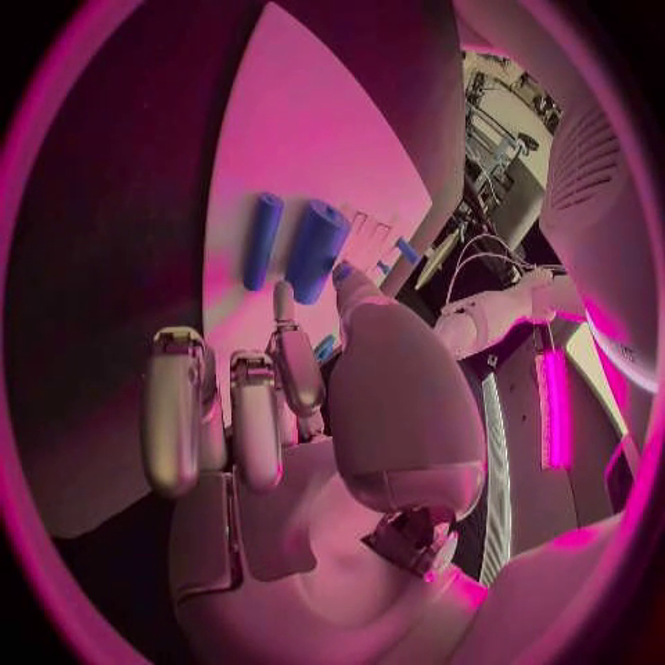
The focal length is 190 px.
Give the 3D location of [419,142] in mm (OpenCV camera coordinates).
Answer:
(97, -163, 146)

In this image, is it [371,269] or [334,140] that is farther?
[371,269]

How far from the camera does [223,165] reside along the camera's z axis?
64mm

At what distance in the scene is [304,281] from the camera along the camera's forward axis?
0.133 meters

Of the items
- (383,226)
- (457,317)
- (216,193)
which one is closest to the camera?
(216,193)

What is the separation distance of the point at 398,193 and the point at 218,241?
0.655 ft

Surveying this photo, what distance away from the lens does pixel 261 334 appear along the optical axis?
183 mm

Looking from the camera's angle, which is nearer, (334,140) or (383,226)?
(334,140)

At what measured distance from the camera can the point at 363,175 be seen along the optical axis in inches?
5.24

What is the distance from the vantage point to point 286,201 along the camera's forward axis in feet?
0.342

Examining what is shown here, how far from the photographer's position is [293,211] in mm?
113

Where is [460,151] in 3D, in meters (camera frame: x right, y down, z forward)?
(0.246, -0.267, 0.232)

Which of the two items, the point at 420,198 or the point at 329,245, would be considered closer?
the point at 329,245

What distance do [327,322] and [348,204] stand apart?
18.4 centimetres

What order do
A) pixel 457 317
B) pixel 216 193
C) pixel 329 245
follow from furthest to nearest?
pixel 457 317, pixel 329 245, pixel 216 193

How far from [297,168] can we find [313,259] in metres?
0.049

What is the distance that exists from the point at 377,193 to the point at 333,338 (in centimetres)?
26.3

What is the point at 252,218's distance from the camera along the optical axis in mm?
96

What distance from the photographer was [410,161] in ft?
0.531

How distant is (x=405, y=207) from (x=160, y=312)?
28.5cm

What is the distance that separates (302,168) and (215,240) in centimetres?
6.1

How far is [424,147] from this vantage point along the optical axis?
160 millimetres

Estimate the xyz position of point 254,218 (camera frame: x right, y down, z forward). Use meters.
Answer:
(-0.043, -0.053, 0.096)
